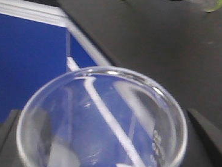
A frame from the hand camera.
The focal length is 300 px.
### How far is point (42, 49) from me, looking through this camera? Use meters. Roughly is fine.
Depth: 1.02m.

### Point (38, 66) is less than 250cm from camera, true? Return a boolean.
true

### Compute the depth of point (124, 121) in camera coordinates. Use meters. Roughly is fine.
It's about 0.12m away.

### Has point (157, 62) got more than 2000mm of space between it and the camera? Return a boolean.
false

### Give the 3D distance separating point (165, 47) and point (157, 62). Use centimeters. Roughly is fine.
Around 7cm.

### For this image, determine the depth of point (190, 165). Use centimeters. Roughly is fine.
Depth: 9cm.

